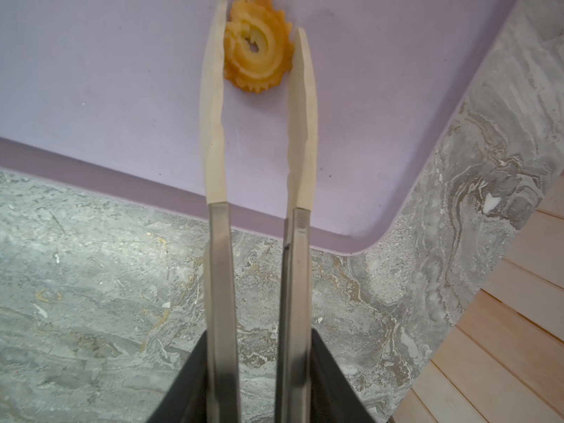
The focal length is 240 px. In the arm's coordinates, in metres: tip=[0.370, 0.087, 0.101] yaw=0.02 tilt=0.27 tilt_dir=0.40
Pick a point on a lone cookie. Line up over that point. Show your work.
Lone cookie: pixel (258, 48)
Where the gripper would land: (240, 238)
Error right in the image ≈ 0.010 m
Error up in the image ≈ 0.110 m
Image right, in the arm's axes = (cos(yaw), sin(yaw)) = (cos(0.02), sin(0.02)) = (1.000, 0.020)
Image up, in the arm's axes = (-sin(yaw), cos(yaw)) = (-0.020, 1.000)
Move = error right × image right + error up × image up = 0.010 × (1.000, 0.020) + 0.110 × (-0.020, 1.000) = (0.008, 0.110) m
Goal = tip + move = (0.370, 0.087) + (0.008, 0.110) = (0.378, 0.197) m
Distance to move = √(0.008² + 0.110²) = 0.110 m
Lined up before moving (within 0.02 m)? 0.110 ≥ 0.02, so no
